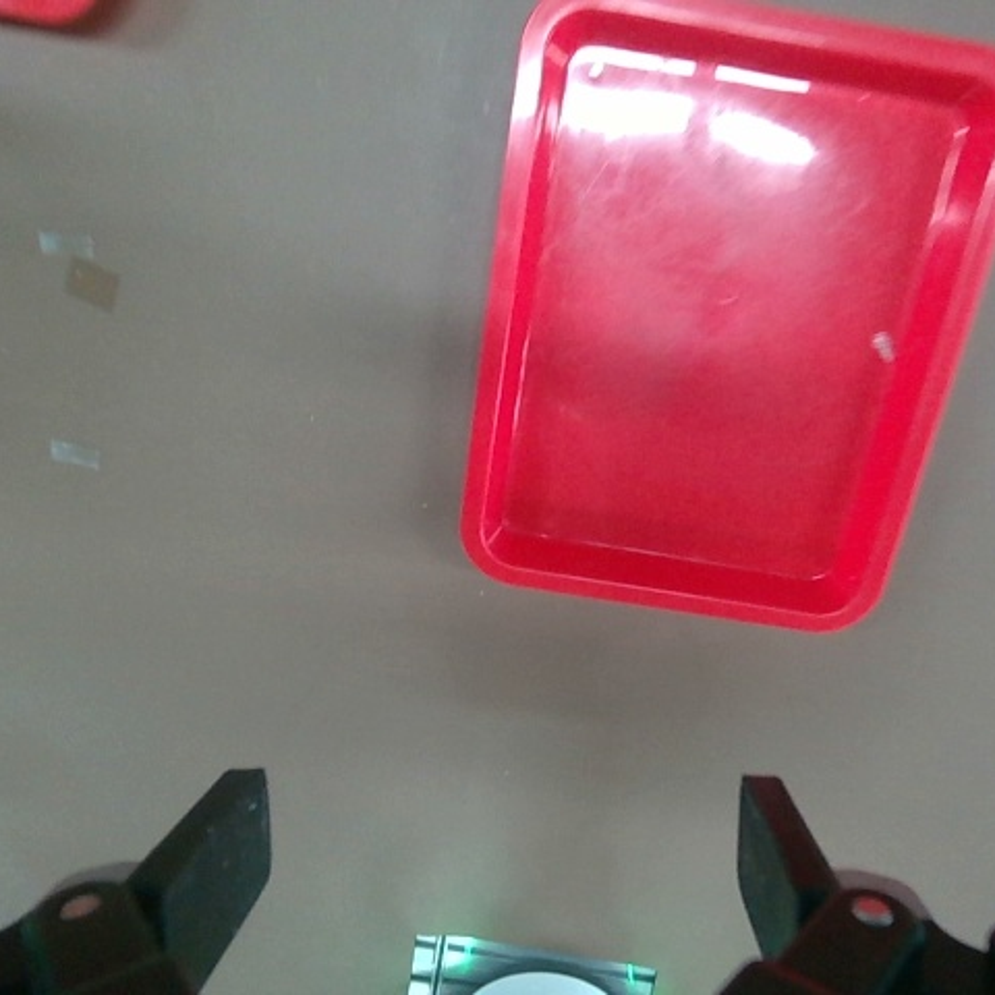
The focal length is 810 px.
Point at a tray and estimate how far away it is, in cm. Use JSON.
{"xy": [726, 351], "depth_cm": 47.5}
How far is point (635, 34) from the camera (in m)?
0.408
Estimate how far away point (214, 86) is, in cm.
43.8
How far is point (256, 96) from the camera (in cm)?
43.9
